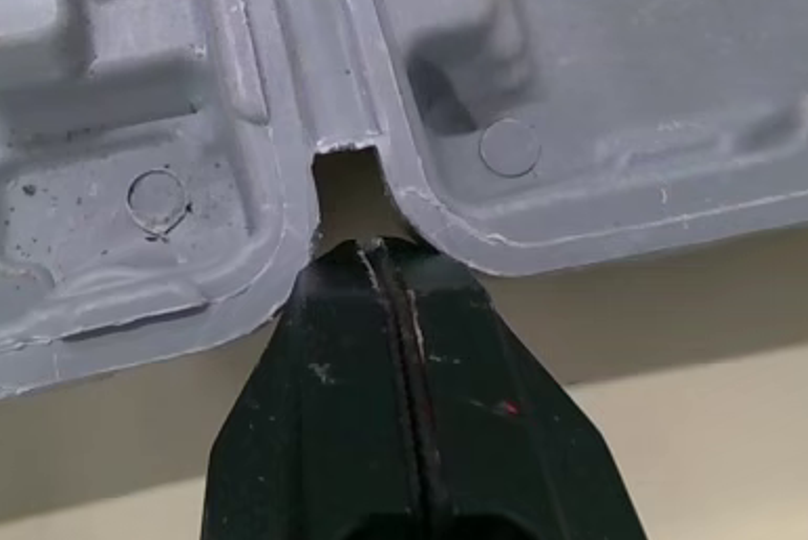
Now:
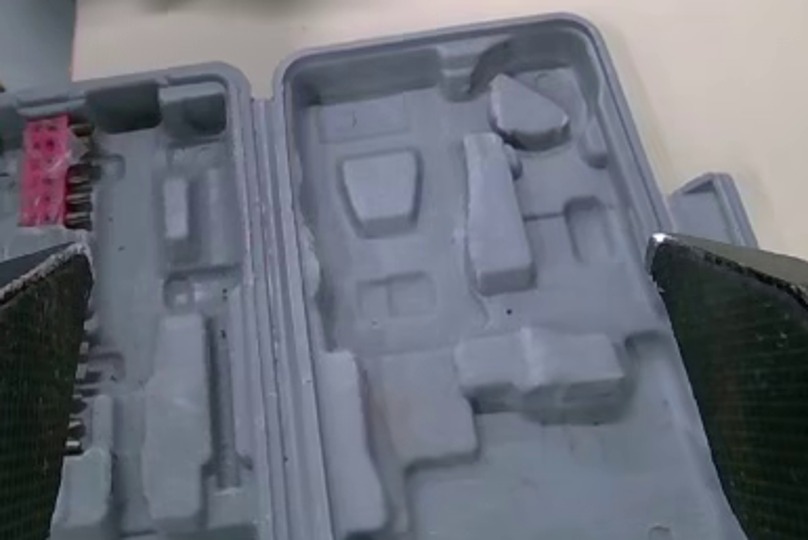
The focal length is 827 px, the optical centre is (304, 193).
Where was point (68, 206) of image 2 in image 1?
out of view
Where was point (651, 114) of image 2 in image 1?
out of view
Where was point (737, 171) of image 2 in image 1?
out of view
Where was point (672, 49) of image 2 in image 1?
out of view
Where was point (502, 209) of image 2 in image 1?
out of view
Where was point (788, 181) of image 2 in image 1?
out of view
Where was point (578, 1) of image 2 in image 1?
out of view
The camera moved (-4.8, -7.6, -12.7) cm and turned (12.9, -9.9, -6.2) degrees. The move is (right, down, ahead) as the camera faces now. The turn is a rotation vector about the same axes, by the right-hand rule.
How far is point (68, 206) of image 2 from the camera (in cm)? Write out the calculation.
Same point in image 1: out of view, so can't triangulate
Depth by eye ≈ 29.3 cm
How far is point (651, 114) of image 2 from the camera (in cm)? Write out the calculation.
Same point in image 1: out of view, so can't triangulate
Depth by eye ≈ 29.6 cm
